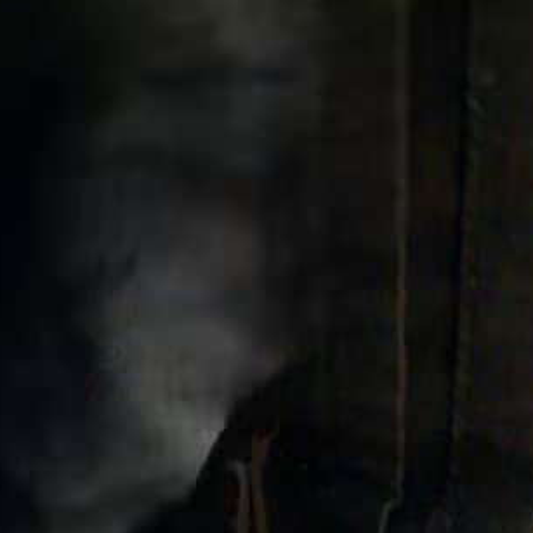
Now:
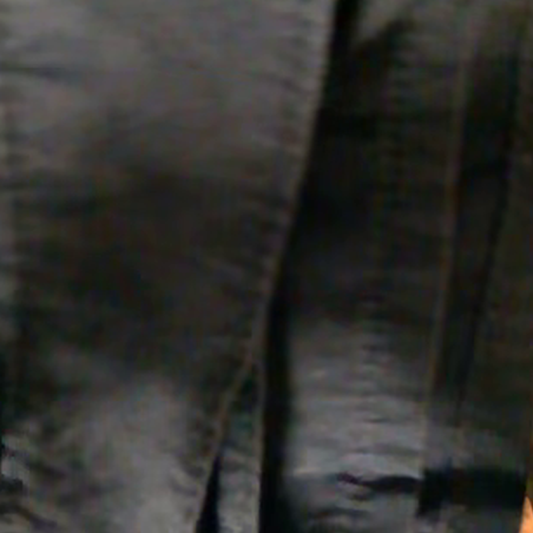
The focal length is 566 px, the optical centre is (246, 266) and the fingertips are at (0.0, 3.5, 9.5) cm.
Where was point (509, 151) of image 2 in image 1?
[467, 72]
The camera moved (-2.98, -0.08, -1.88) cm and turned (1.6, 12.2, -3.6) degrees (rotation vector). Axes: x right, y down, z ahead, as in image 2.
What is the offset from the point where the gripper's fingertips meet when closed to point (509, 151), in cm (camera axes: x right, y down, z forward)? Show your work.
In image 1: (467, 72)
Lens distortion: small
Without the rotation = (467, 72) rotated by (-1.6, -12.2, 3.6) degrees = (346, 110)
Parallax in x = 346 − 509 = -163 px
Pixels from centre = 346 − 246 = 100 px
Depth = (focal length × move right − pixels from centre × move ahead) / parallax = (566 × (-2.98) − 100 × (-1.88)) / (-163) = (-1686.68 − (-188)) / (-163) = -1498.68 / (-163) = 9.2 cm
Right of the camera = (x − centre x) × depth / focal length = (509 − 246) × 9.2 / 566 = 4.3 cm
Down from the camera = (y − centre y) × depth / focal length = (151 − 266) × 9.2 / 566 = -1.9 cm
From the fingertips = (right, down, depth) − fingertips = (4.3, -1.9, 9.2) − (0.0, 3.5, 9.5) = (4.3, -5.4, -0.3) cm
Would the fingertips close on that exact spot? no
